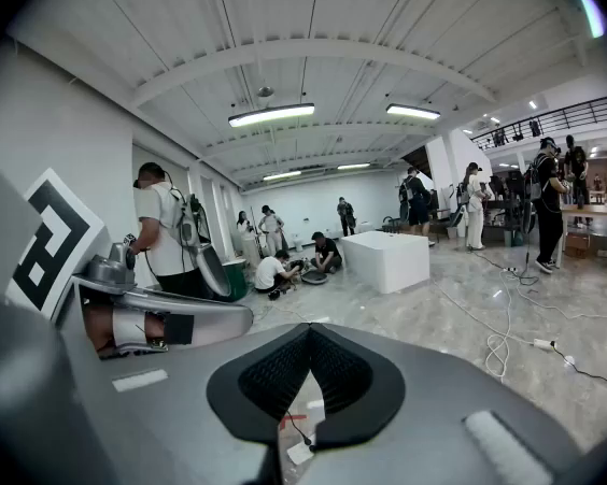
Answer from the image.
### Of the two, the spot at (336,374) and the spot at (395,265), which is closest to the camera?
The spot at (336,374).

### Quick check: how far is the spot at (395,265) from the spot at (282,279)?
165 cm.

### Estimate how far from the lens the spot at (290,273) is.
253 cm.

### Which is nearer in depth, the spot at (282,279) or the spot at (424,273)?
The spot at (424,273).

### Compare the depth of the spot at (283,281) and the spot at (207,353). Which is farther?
The spot at (283,281).

